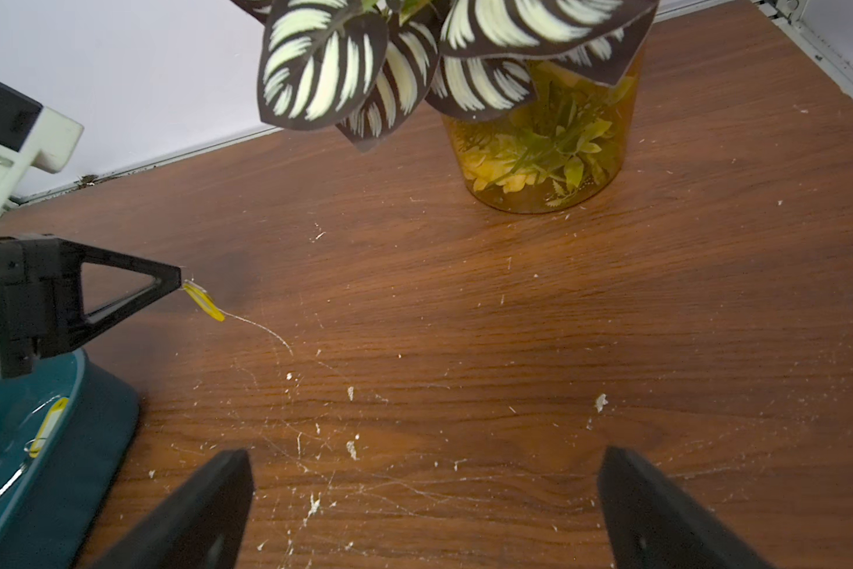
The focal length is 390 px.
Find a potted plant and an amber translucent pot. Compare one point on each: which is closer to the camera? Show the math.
Potted plant: at (502, 19), depth ≈ 11.6 cm
Amber translucent pot: at (540, 157), depth ≈ 28.2 cm
Comparison: 11.6 < 28.2
Answer: potted plant
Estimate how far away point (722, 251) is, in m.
0.258
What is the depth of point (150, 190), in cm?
59.1
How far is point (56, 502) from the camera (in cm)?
25.2
